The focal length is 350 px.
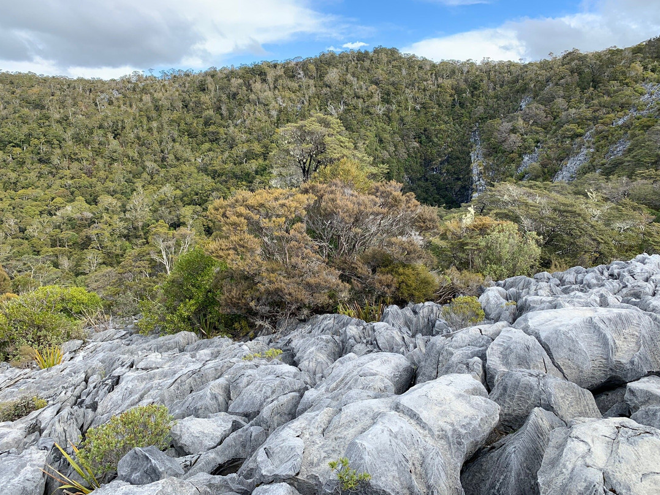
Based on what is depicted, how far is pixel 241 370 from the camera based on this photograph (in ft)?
23.3

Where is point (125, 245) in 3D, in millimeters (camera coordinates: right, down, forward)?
(-28375, -210, 48797)

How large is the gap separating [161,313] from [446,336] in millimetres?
11039

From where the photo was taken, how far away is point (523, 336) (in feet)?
17.2

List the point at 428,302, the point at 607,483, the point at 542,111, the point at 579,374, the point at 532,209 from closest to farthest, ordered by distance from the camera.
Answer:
1. the point at 607,483
2. the point at 579,374
3. the point at 428,302
4. the point at 532,209
5. the point at 542,111

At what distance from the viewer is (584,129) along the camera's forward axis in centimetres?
4727

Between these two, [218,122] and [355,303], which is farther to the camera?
[218,122]

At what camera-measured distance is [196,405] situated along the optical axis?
6186 mm

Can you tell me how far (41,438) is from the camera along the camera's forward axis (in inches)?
248

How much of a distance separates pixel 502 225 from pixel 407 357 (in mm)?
10898

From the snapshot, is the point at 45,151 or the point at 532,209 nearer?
the point at 532,209

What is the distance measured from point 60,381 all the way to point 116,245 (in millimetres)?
45125

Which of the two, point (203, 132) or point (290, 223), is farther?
point (203, 132)

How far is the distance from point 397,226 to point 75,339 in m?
13.4

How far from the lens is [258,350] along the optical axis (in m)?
9.05

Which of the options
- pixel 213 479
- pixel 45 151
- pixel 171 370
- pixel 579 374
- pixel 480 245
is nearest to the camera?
pixel 213 479

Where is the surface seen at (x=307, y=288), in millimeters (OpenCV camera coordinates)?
(-683, 1235, 10625)

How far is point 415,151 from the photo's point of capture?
249 ft

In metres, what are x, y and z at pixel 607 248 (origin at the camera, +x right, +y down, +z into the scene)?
(12.75, 0.04, 16.12)

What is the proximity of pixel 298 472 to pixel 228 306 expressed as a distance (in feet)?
26.7

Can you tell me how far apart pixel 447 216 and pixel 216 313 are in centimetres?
2074

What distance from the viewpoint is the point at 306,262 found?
11.0 m

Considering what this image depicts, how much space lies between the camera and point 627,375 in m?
4.69
